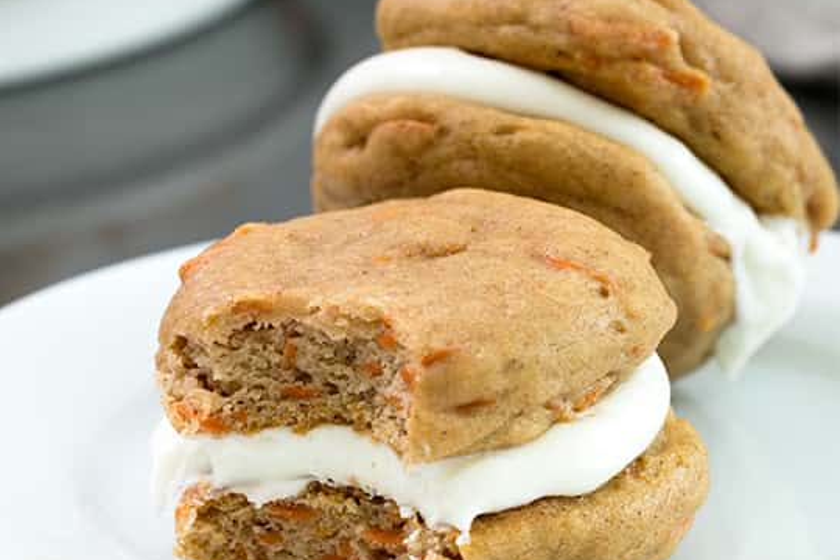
Let me know the length of the cookie top half @ (409, 324).
=> 3 in
Length of the white cream filling @ (433, 479)?
=> 3 in
